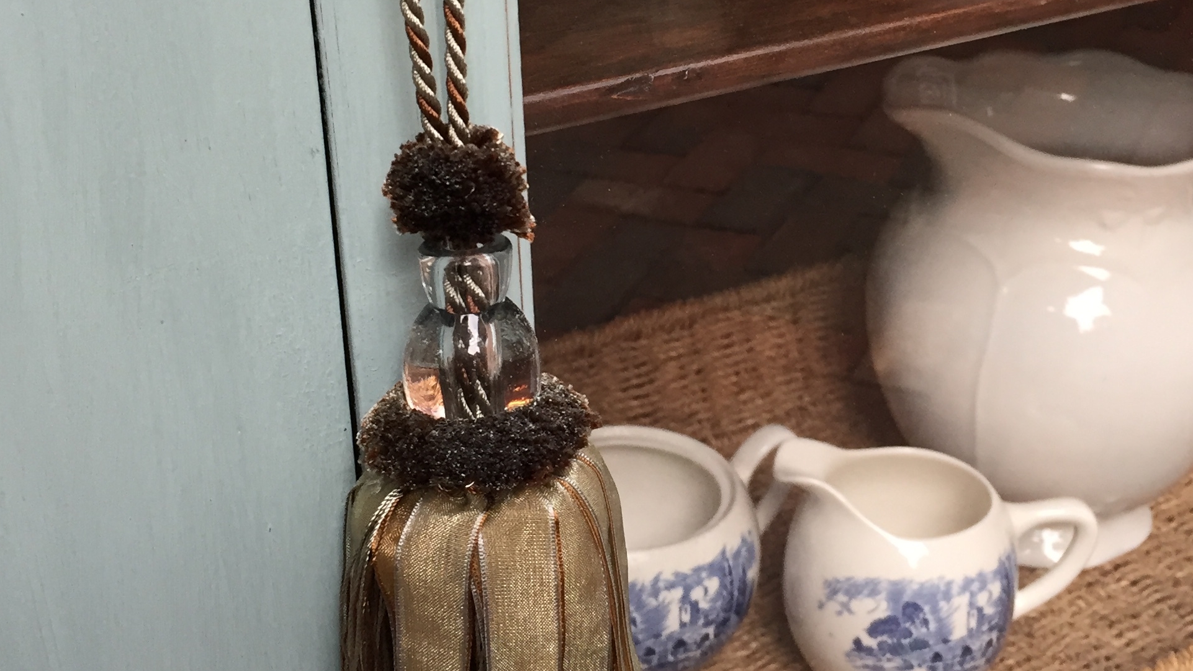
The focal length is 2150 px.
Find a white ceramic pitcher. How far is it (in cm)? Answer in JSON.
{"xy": [1087, 274], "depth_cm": 69.4}
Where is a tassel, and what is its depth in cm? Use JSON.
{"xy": [486, 629], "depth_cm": 45.6}
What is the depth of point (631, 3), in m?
0.52
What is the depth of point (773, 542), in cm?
68.4
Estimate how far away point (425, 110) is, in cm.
44.1
